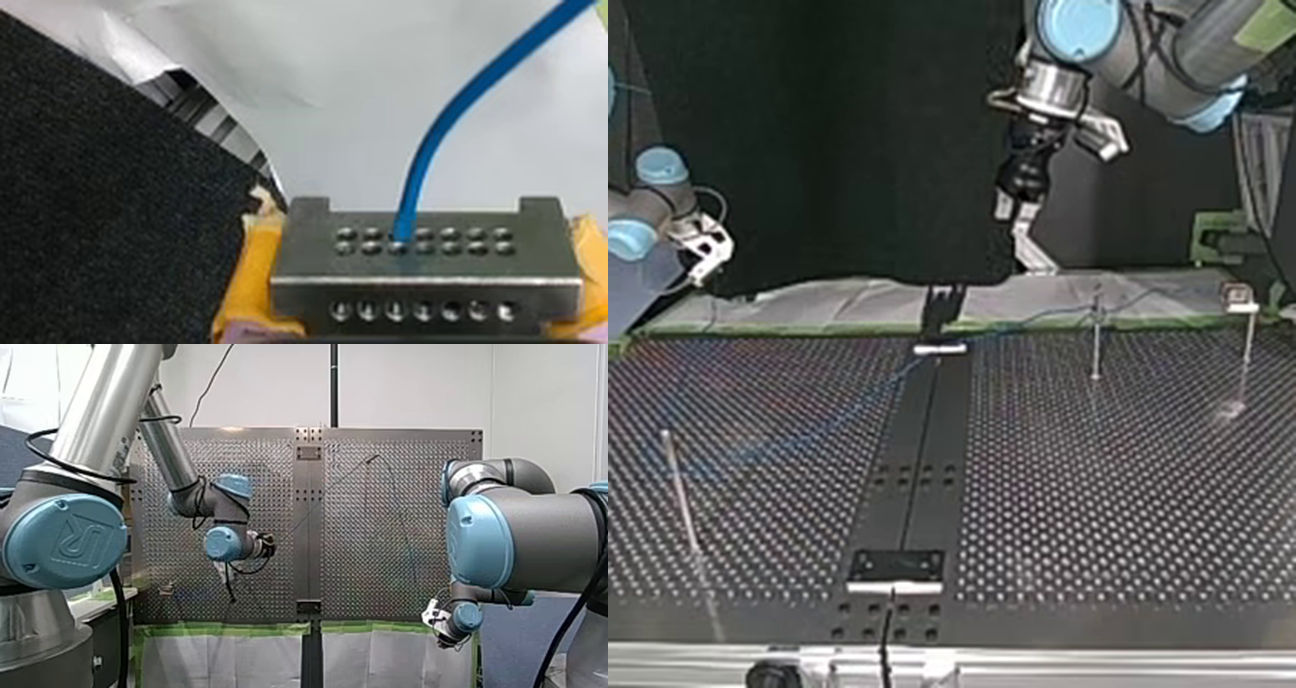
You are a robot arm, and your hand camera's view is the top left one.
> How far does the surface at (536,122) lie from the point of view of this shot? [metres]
0.302 m, roughly.
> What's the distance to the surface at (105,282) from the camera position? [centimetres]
I'd estimate 45.1 cm.
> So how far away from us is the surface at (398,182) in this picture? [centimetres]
The surface at (398,182) sits about 39.8 cm away.
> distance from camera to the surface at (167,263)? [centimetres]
46.6 cm or so.
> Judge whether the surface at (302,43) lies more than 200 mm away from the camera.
Yes.
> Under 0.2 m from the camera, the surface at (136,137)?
No.
